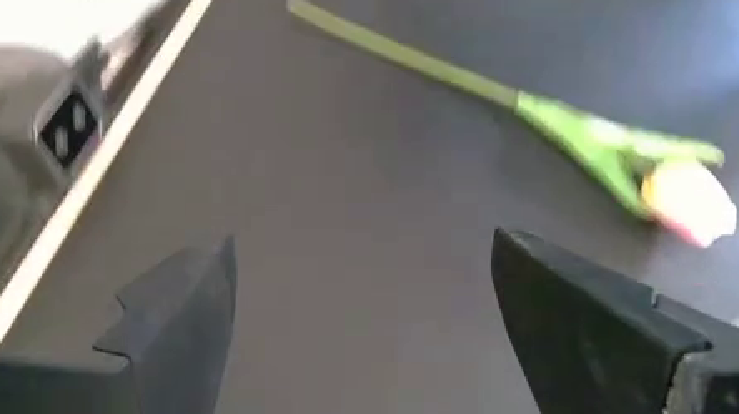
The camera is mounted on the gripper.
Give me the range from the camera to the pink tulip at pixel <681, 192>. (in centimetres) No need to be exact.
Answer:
The camera is 28 centimetres from the pink tulip at pixel <681, 192>.
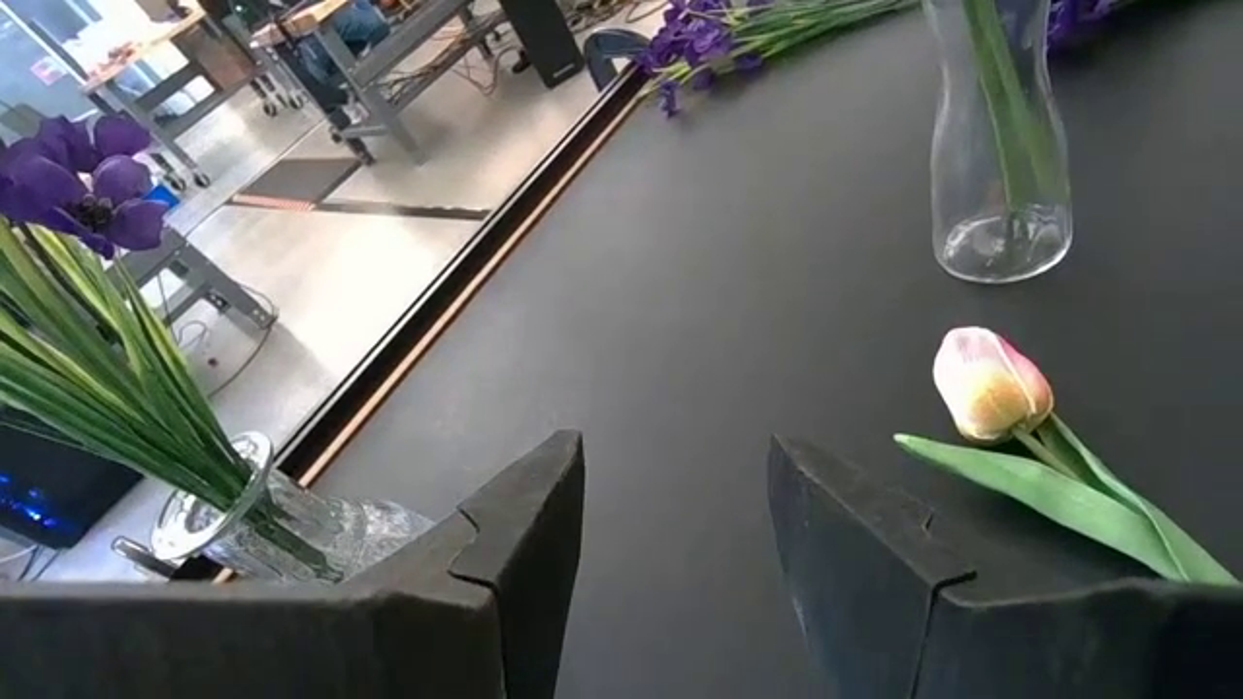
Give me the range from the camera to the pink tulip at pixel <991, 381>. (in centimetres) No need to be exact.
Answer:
The camera is 23 centimetres from the pink tulip at pixel <991, 381>.
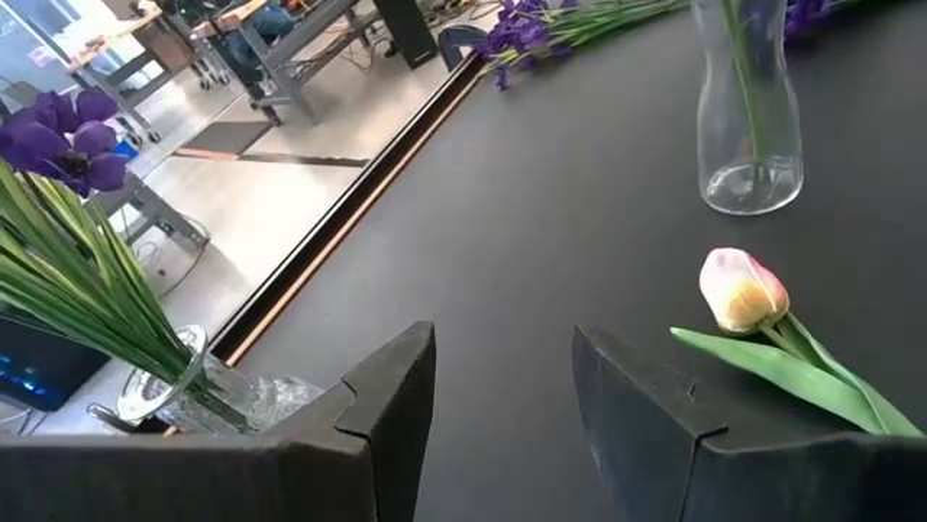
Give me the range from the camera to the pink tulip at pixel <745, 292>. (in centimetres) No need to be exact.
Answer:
The camera is 23 centimetres from the pink tulip at pixel <745, 292>.
